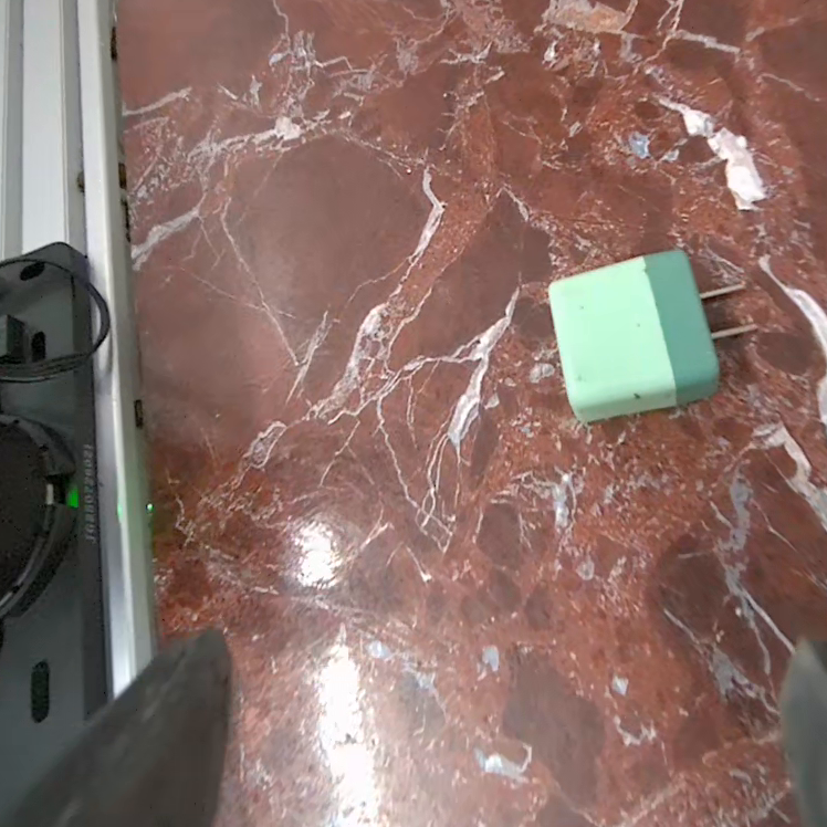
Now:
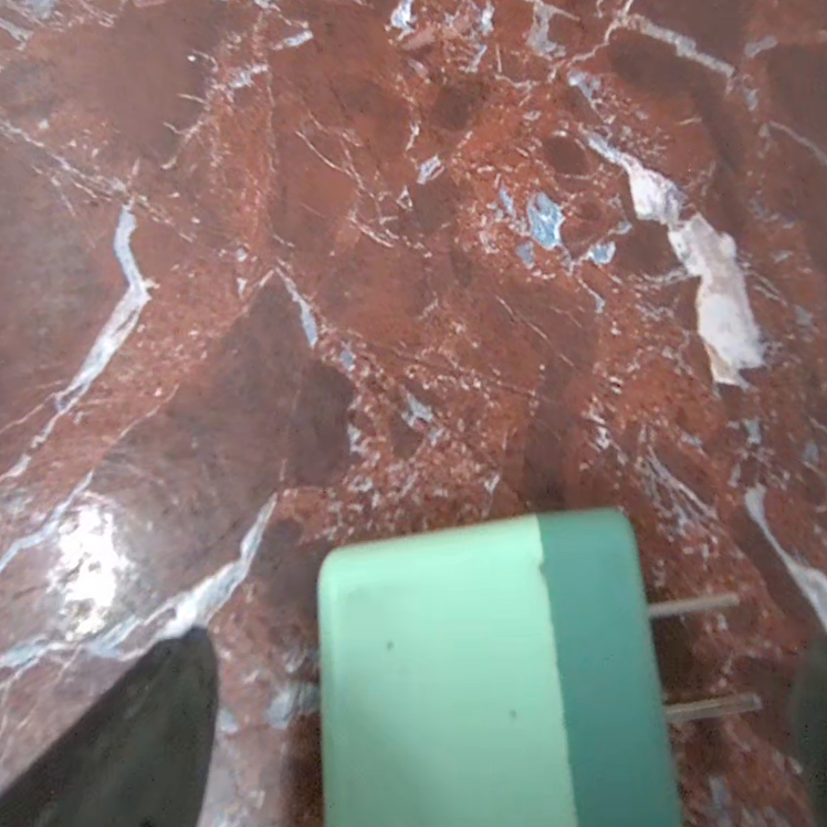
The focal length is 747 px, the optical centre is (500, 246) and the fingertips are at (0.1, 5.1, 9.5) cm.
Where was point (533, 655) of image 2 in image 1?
[644, 301]
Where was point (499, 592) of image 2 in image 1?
[627, 282]
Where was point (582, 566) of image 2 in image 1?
[664, 269]
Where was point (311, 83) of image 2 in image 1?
[507, 97]
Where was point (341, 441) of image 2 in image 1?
[546, 260]
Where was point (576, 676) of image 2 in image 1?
[664, 307]
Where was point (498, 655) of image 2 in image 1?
[628, 303]
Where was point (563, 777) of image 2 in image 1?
[662, 347]
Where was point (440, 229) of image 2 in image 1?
[584, 157]
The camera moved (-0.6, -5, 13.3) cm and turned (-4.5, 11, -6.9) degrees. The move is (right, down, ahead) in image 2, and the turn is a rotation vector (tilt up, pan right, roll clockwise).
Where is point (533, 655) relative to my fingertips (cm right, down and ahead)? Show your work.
Match in image 1: (644, 301)
Lens distortion: small
Corrected for the turn = (644, 301) rotated by (4.5, -11, 6.9) degrees = (495, 250)
Shift in y = 250 − 655 = -405 px
Pixels from centre = 250 − 246 = 4 px
Depth = (focal length × move down − pixels from centre × move ahead) / shift = (747 × (-5) − 4 × 13.3) / (-405) = (-3735 − 53.2) / (-405) = -3788.2 / (-405) = 9.4 cm
Right of the camera ≈ 0.4 cm
Down from the camera ≈ 4.8 cm
Offset = (right, down, depth) − fingertips = (0.4, 4.8, 9.4) − (0.1, 5.1, 9.5) = (0.3, -0.3, -0.1) cm
Would the fingertips close on that exact spot? yes
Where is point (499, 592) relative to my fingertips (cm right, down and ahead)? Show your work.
Match in image 1: (627, 282)
Lens distortion: small
Corrected for the turn = (627, 282) rotated by (4.5, -11, 6.9) degrees = (481, 229)
Shift in y = 229 − 592 = -363 px
Pixels from centre = 229 − 246 = -17 px
Depth = (focal length × move down − pixels from centre × move ahead) / shift = (747 × (-5) − (-17) × 13.3) / (-363) = (-3735 − (-226.1)) / (-363) = -3508.9 / (-363) = 9.7 cm
Right of the camera ≈ 0.0 cm
Down from the camera ≈ 4.2 cm
Offset = (right, down, depth) − fingertips = (0.0, 4.2, 9.7) − (0.1, 5.1, 9.5) = (-0.1, -0.9, 0.2) cm
Would the fingertips close on that exact spot? maybe
